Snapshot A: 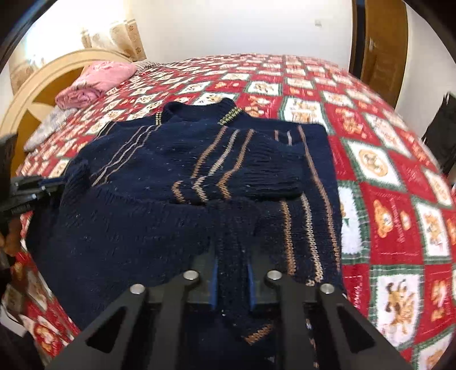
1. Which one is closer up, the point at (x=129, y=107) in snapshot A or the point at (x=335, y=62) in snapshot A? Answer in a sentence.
Of the point at (x=335, y=62) in snapshot A and the point at (x=129, y=107) in snapshot A, the one nearer the lens is the point at (x=129, y=107) in snapshot A.
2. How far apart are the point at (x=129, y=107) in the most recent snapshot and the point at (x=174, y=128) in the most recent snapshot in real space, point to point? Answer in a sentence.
The real-world distance between the point at (x=129, y=107) in the most recent snapshot and the point at (x=174, y=128) in the most recent snapshot is approximately 378 mm.
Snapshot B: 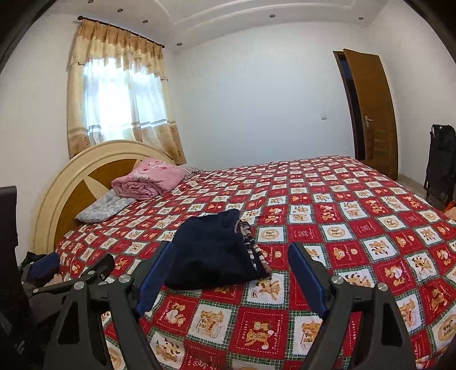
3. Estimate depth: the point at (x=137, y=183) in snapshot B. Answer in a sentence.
Measured from the camera, the point at (x=137, y=183) in snapshot B is 1200 mm away.
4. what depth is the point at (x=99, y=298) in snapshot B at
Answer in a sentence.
The camera depth at the point at (x=99, y=298) in snapshot B is 67 mm.
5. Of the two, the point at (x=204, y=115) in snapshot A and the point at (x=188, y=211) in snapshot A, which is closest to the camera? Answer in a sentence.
Between the point at (x=204, y=115) in snapshot A and the point at (x=188, y=211) in snapshot A, the one more in the foreground is the point at (x=188, y=211) in snapshot A.
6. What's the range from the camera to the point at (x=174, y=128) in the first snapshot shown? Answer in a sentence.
The image puts the point at (x=174, y=128) in the first snapshot shown at a depth of 228 mm.
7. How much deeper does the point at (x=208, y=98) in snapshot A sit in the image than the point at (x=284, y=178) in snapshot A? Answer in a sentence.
The depth of the point at (x=208, y=98) in snapshot A exceeds that of the point at (x=284, y=178) in snapshot A by 193 mm.
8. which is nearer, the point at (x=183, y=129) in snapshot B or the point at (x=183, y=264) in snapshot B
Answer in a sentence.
The point at (x=183, y=129) in snapshot B and the point at (x=183, y=264) in snapshot B differ in depth, and the closer of them is the point at (x=183, y=264) in snapshot B.
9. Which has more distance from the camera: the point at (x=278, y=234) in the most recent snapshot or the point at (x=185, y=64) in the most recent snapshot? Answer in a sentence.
Of the point at (x=185, y=64) in the most recent snapshot and the point at (x=278, y=234) in the most recent snapshot, the more remote from the camera is the point at (x=185, y=64) in the most recent snapshot.
